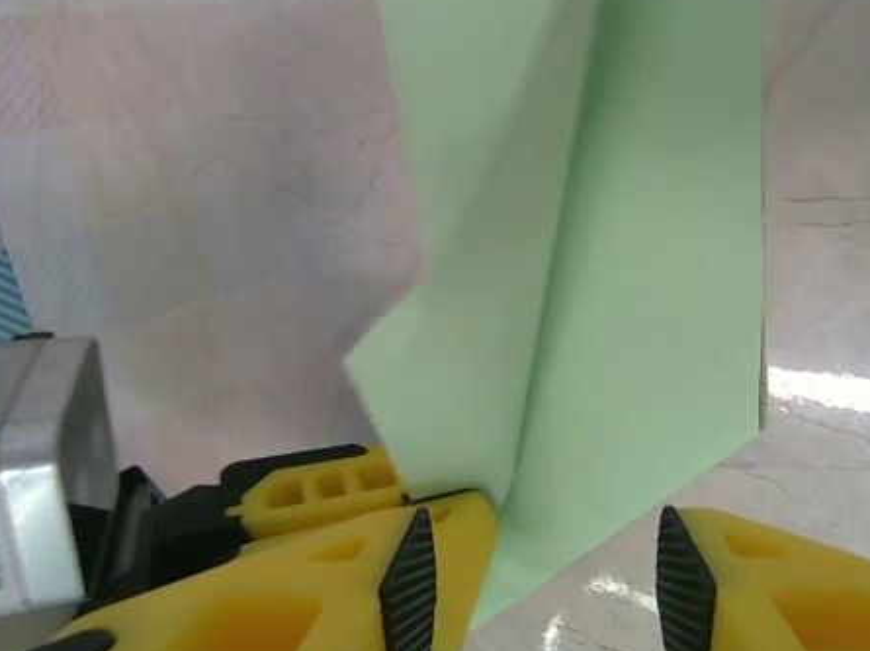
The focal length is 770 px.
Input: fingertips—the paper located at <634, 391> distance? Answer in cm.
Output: Approximately 8.3 centimetres
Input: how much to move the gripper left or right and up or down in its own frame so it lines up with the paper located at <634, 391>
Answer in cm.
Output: 2.1 centimetres to the right / 3.1 centimetres down
